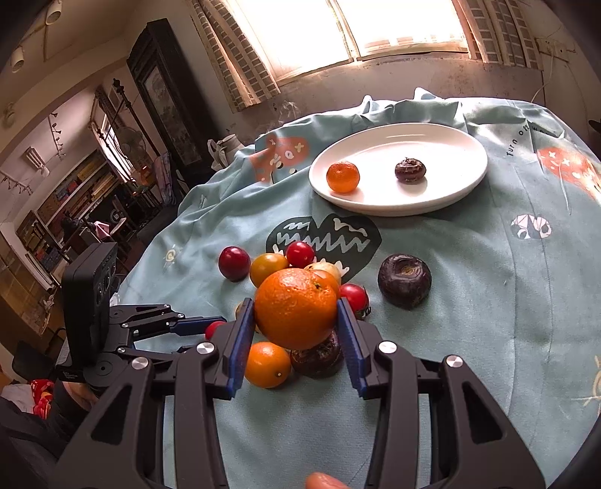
Quick one: pixel x=234, y=267 or the dark fruit @ x=404, y=280, which is farther out from the camera?
pixel x=234, y=267

What's the camera depth reading for pixel x=209, y=205? A rough figure will do.
about 441 millimeters

Which one is deeper in the image, pixel x=464, y=324 or pixel x=258, y=165?
pixel x=258, y=165

